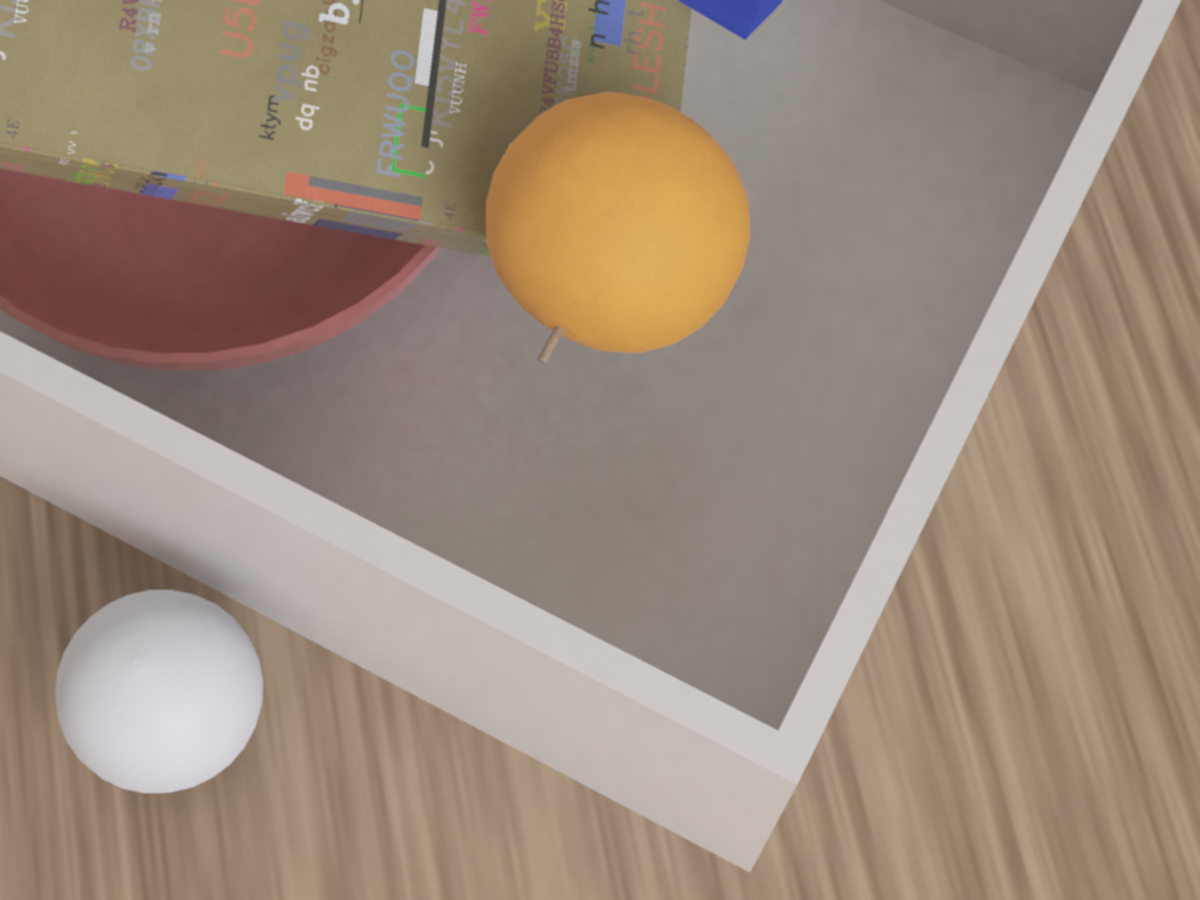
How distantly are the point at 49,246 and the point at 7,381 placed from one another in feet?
0.442

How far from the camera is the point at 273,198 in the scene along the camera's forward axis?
486 millimetres

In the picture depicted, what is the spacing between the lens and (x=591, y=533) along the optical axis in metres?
0.558

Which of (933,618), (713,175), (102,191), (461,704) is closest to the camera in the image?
(713,175)

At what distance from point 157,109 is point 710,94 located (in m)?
0.214

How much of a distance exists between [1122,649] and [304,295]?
0.277m

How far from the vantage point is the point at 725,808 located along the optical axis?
1.533ft

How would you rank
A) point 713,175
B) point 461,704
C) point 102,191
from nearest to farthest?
point 713,175, point 461,704, point 102,191

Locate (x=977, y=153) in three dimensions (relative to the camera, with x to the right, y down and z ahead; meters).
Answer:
(0.127, -0.100, 0.611)

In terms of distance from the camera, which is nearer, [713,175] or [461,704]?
[713,175]

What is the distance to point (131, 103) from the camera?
47.1 centimetres

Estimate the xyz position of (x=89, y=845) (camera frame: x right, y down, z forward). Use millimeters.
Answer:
(-147, 114, 523)

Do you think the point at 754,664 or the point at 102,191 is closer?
the point at 754,664

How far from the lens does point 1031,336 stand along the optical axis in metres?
0.589

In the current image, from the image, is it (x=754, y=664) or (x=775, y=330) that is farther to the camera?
(x=775, y=330)

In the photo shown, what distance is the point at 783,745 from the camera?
415mm

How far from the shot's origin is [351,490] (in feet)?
1.844

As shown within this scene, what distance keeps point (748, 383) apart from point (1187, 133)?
0.592 feet

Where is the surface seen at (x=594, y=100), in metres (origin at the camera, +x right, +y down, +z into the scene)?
(-0.001, -0.089, 0.462)

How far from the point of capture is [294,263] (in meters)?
0.588

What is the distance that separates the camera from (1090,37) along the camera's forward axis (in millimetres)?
598

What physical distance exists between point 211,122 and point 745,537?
202 mm

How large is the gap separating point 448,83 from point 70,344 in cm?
13.1
